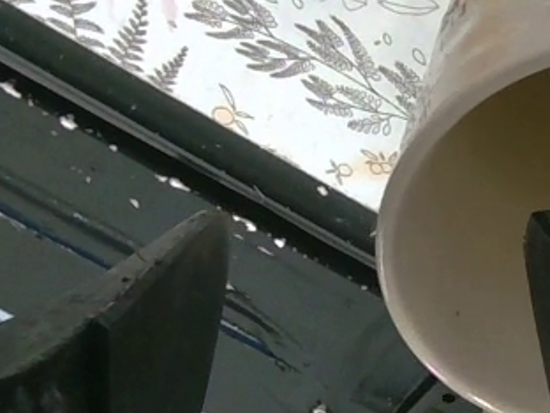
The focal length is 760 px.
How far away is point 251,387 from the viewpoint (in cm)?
38.1

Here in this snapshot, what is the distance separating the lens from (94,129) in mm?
324

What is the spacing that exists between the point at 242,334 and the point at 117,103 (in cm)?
12.2

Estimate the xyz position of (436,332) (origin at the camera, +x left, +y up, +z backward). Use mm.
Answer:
(-33, -25, -154)

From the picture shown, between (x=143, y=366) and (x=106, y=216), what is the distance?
0.810 ft

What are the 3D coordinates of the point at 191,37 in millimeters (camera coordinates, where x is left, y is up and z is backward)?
(31, 63, -287)

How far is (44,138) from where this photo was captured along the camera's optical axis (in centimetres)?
33.0

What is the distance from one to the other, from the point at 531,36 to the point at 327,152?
18.0 cm

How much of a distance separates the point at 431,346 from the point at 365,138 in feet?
0.490

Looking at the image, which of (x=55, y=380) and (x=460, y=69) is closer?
(x=55, y=380)

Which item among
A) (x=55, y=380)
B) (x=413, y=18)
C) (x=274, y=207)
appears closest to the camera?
(x=55, y=380)

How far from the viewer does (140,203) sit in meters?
0.337

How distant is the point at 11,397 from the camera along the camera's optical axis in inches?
2.79

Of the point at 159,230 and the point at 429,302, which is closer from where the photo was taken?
the point at 429,302

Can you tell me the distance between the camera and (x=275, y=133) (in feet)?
0.988

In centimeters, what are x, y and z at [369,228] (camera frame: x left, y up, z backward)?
(-4.0, -0.9, -32.0)

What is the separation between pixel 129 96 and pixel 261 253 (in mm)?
87

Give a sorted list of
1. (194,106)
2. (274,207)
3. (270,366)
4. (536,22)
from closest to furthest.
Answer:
(536,22) → (194,106) → (274,207) → (270,366)

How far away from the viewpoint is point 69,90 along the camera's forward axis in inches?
12.54

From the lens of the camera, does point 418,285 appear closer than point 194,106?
Yes

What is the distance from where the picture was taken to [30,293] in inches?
14.99

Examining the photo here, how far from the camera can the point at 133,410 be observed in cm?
10.1

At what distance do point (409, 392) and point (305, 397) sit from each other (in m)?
0.050
